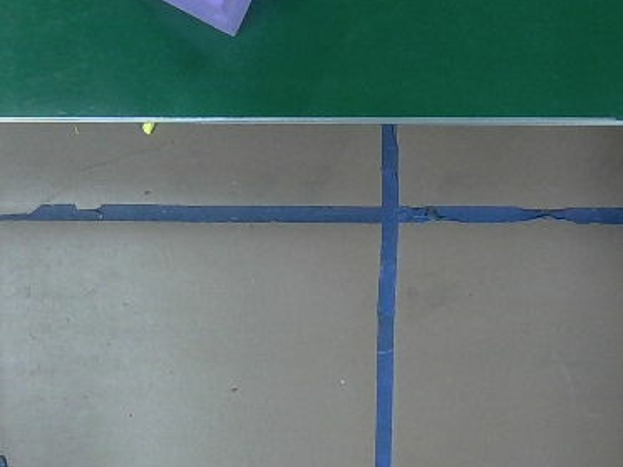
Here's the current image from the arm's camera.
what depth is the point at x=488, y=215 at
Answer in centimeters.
47.2 cm
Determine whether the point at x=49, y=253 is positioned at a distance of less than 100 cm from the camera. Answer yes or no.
Yes
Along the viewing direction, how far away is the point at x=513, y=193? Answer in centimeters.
47.1 cm
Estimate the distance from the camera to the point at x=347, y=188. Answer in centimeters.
47.2 cm
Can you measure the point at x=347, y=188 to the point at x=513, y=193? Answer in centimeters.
10.0 cm
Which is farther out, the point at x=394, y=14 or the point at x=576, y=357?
The point at x=576, y=357
